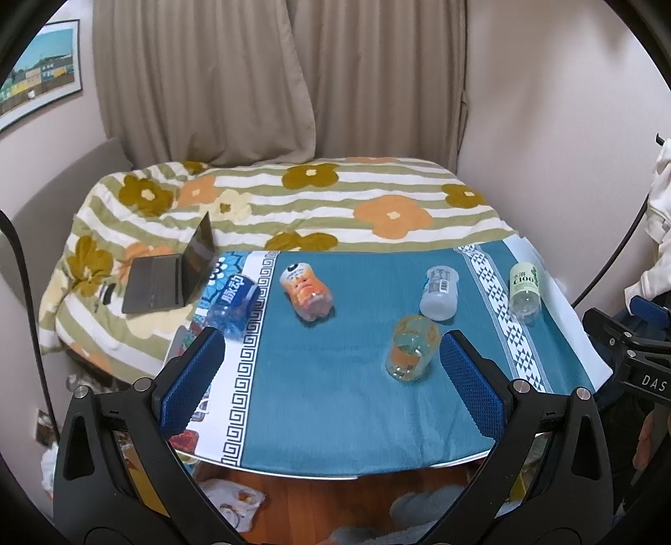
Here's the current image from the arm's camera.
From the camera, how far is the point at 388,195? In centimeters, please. Around 103.7 cm.
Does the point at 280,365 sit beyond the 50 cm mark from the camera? Nope.
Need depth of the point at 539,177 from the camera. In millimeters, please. Around 784 mm.
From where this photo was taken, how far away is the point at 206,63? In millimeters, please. Around 974 mm.
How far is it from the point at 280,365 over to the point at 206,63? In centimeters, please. Around 148.6 cm.
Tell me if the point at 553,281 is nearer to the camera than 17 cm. Nope.
